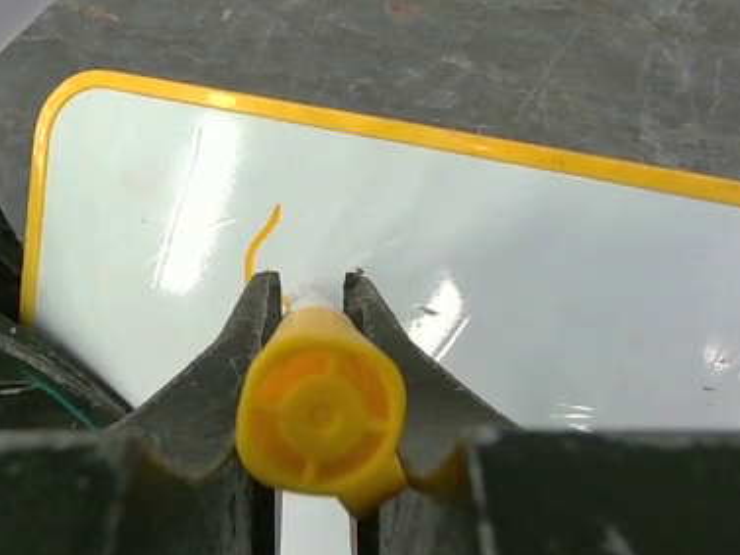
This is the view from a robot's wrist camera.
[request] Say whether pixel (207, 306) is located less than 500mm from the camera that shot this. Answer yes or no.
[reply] yes
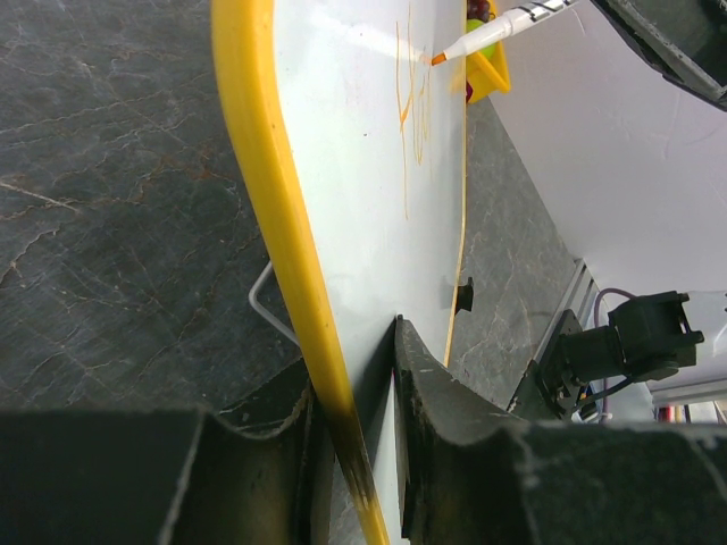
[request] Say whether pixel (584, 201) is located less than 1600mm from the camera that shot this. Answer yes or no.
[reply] yes
